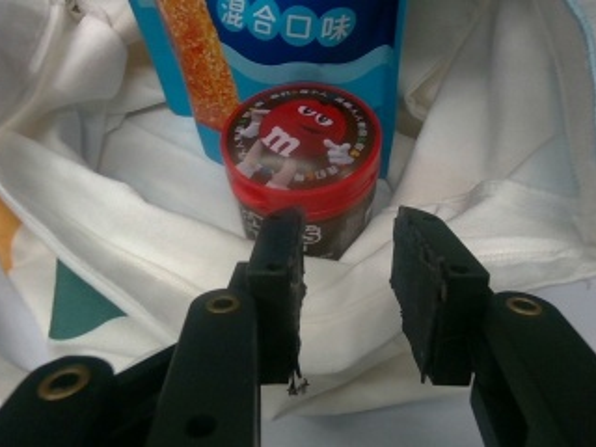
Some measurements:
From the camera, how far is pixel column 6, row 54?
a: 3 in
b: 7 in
b

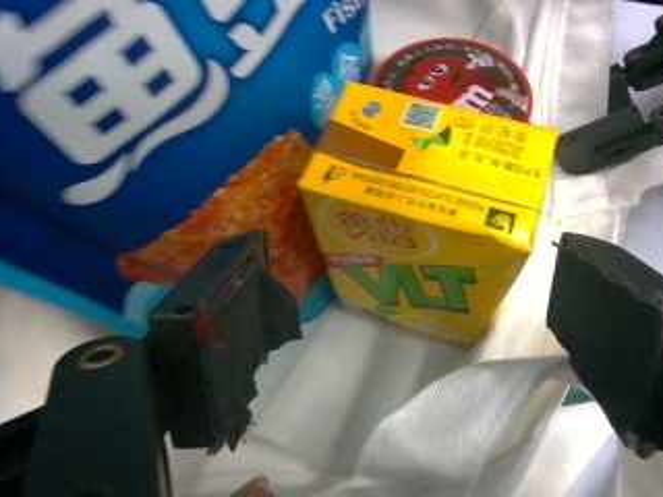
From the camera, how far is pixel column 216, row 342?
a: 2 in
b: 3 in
b

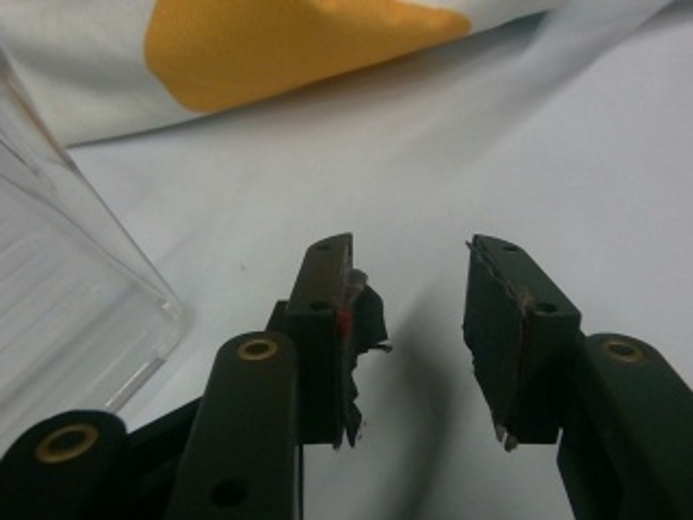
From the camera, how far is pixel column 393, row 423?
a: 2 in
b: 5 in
b

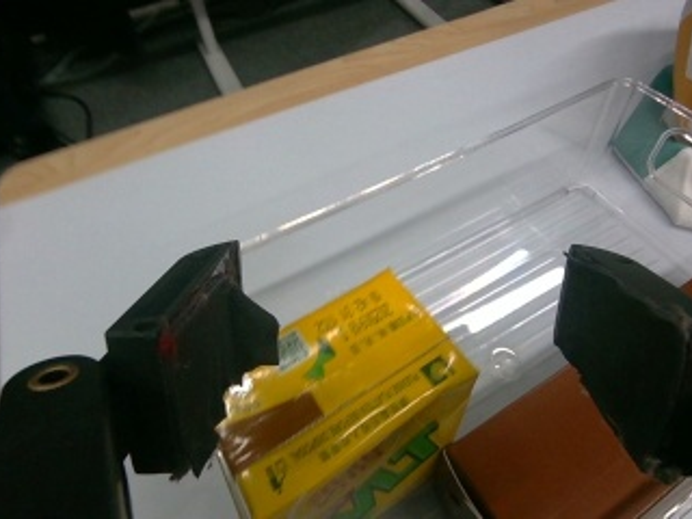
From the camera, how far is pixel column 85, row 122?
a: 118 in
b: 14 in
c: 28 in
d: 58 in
d

